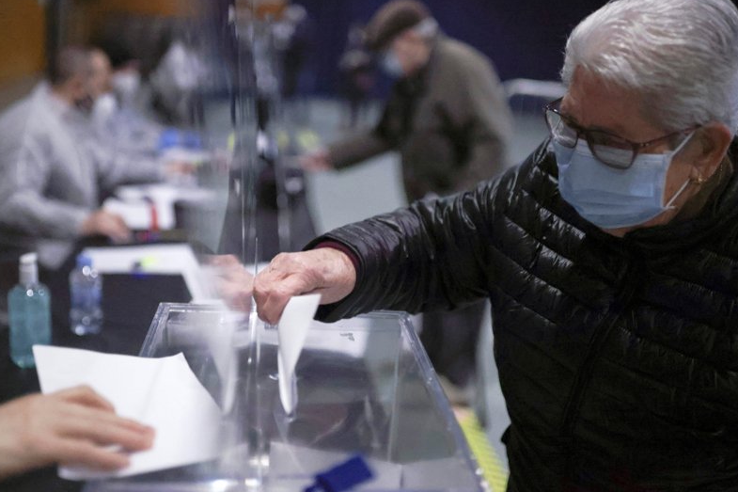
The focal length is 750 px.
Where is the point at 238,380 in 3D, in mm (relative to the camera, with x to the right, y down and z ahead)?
(-149, 153, 856)

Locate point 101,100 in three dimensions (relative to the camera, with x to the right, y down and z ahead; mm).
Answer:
(-1176, -639, 3288)

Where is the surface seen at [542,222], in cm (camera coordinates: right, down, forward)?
(24, -3, 104)

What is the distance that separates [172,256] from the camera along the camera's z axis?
7.20 feet

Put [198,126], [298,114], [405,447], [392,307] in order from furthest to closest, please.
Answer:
[298,114], [198,126], [392,307], [405,447]

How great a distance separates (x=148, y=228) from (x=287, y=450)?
6.32 ft

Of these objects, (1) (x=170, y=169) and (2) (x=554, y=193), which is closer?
(2) (x=554, y=193)

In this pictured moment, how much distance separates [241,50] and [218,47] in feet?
0.14

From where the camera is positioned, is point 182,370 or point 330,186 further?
point 330,186

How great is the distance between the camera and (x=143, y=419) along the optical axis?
67 centimetres

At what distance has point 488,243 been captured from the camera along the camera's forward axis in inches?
43.5

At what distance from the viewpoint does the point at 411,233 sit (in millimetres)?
1102

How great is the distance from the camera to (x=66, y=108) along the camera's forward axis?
9.01 ft

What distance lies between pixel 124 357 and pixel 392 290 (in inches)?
14.9

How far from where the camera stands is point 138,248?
7.58ft

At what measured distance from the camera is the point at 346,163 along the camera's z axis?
314cm

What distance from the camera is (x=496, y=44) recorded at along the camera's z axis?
21.1ft

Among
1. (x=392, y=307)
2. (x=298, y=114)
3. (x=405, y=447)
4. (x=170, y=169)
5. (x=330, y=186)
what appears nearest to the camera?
(x=405, y=447)

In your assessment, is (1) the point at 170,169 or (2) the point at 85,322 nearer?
(2) the point at 85,322

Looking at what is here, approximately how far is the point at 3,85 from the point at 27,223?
4.77m

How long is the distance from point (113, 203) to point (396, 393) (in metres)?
2.13

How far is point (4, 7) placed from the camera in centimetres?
638

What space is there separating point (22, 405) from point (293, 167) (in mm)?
2758
